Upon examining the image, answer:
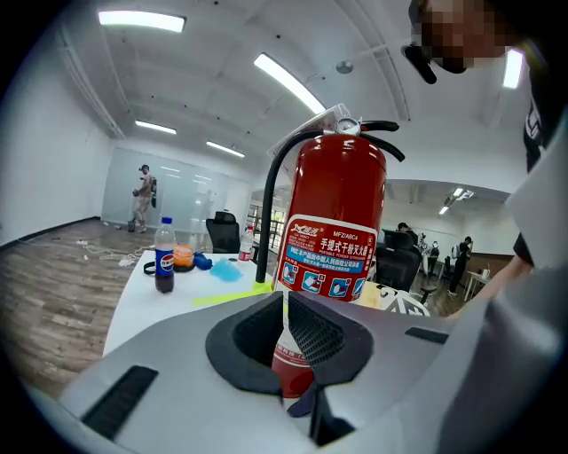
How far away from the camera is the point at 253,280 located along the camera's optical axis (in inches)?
22.65

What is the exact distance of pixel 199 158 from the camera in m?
4.045

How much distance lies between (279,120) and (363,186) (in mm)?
4071

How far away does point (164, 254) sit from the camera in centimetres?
30.9

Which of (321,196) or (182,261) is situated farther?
(182,261)

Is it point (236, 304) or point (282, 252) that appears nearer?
point (236, 304)

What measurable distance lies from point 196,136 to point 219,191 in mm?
2264

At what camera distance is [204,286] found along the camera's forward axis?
1.413ft

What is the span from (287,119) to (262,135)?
3.792ft

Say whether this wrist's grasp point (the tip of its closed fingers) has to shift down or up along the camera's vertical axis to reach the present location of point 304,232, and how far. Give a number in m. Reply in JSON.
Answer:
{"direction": "up", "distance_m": 0.047}

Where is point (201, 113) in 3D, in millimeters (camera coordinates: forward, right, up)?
(2832, -2442, 3302)

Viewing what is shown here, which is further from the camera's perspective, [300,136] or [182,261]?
[182,261]

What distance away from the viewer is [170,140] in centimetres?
324.0

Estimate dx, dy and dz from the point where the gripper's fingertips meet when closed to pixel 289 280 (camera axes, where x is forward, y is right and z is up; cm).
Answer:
(3.2, -0.2, -0.7)

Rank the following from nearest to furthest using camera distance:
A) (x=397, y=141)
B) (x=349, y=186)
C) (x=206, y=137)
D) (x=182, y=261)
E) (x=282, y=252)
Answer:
(x=349, y=186)
(x=282, y=252)
(x=182, y=261)
(x=397, y=141)
(x=206, y=137)

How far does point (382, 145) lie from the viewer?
16.5cm

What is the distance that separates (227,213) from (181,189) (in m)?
3.469

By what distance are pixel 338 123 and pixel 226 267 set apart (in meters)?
0.641

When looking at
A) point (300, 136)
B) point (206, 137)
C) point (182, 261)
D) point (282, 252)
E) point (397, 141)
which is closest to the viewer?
point (282, 252)

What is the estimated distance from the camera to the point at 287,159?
21.5cm

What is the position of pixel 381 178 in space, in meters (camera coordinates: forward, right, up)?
(0.129, 0.110, 0.055)

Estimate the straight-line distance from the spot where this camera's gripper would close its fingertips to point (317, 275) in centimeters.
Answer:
3.0

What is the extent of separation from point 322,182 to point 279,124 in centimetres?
416.7

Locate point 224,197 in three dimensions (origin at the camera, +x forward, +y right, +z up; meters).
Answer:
(4.832, -2.329, 1.130)

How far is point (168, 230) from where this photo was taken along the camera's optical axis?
0.320 m

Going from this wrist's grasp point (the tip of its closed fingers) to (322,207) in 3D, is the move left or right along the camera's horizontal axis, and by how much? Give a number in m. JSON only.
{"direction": "right", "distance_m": 0.031}

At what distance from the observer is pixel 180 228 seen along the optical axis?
3.872 m
